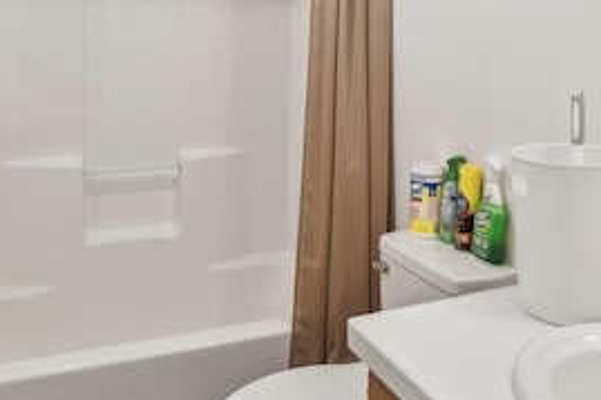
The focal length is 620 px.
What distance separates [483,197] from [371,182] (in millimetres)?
498

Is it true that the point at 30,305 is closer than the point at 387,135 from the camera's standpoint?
No

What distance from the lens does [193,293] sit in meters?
2.78

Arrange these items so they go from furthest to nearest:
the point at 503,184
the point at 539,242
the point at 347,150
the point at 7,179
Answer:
the point at 7,179, the point at 347,150, the point at 503,184, the point at 539,242

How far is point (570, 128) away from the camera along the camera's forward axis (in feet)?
4.23

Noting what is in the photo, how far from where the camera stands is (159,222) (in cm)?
272

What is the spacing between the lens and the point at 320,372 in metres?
1.86

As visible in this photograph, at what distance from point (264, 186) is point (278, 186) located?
2.5 inches

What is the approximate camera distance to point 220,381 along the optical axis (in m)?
2.29

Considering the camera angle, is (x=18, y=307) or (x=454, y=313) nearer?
(x=454, y=313)

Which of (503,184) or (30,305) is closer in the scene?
(503,184)

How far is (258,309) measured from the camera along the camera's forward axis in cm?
289

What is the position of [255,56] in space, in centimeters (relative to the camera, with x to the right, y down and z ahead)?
(-19, -64, 273)

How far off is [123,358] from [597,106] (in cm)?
166

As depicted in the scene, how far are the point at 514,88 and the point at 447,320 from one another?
0.64 metres

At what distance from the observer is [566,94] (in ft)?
4.30

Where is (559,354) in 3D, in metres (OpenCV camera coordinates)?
(0.39, 0.22, 0.94)

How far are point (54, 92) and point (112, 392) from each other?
3.71 feet

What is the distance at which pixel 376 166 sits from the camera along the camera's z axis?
6.58ft

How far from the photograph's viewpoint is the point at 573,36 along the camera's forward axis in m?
1.27

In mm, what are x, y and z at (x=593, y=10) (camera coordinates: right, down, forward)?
(614, -397, 1217)

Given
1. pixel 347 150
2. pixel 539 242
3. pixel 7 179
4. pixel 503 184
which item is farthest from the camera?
pixel 7 179

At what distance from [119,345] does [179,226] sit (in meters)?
0.53
